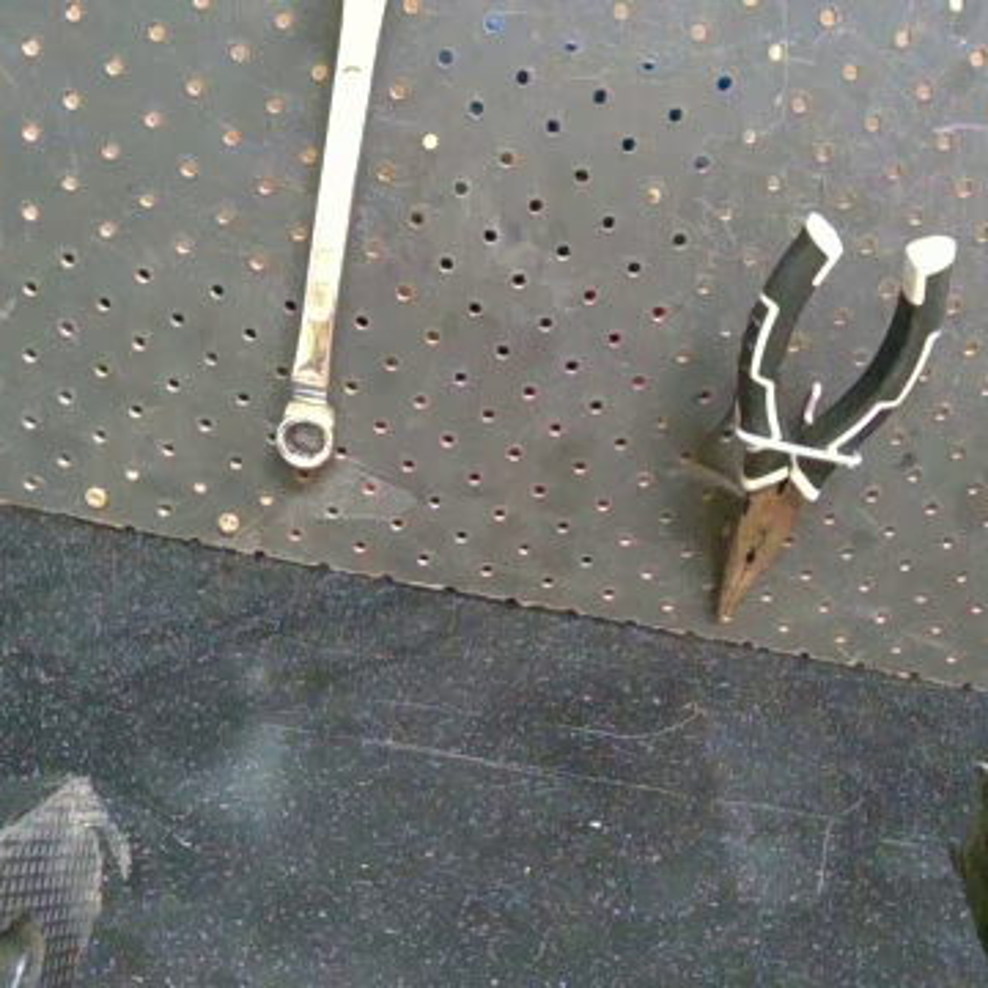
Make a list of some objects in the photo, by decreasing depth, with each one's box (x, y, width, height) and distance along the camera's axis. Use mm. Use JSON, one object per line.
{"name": "silver wrench", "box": [274, 0, 116, 469], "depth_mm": 343}
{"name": "black and white pliers", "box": [719, 211, 239, 407], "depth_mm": 311}

